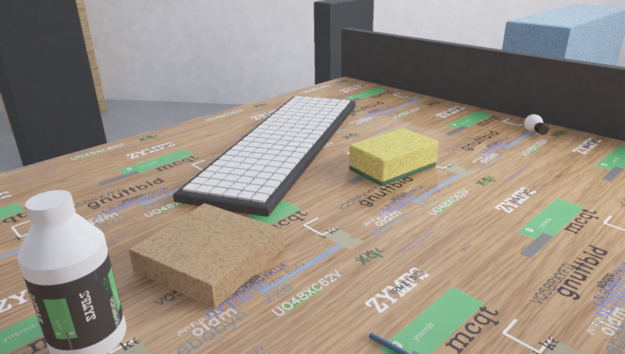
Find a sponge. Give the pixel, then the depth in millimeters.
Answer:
[393, 156], 637 millimeters

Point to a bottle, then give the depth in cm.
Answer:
(70, 278), 34.9 cm

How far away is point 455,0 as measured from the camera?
320.9 cm

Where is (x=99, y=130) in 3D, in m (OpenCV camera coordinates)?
(-1.225, -0.264, 2.782)

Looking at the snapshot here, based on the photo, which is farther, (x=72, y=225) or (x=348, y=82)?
(x=348, y=82)

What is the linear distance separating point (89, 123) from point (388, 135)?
8.057 feet

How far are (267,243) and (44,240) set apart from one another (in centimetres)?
20.6

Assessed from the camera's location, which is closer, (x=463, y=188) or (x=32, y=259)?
(x=32, y=259)

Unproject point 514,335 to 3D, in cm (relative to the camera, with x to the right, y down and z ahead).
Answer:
(16.6, 13.1, 40.0)

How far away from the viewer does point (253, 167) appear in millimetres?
664

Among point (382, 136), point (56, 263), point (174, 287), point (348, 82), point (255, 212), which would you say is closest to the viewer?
point (56, 263)

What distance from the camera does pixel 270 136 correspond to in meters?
0.78

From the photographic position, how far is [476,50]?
900 mm

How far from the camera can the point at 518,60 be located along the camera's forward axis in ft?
2.79

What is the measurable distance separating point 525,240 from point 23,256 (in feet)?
1.55

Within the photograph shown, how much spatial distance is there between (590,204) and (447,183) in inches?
6.75

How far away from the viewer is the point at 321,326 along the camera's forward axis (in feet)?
1.36

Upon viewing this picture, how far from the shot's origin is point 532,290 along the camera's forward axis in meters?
0.45

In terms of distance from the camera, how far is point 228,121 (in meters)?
0.89
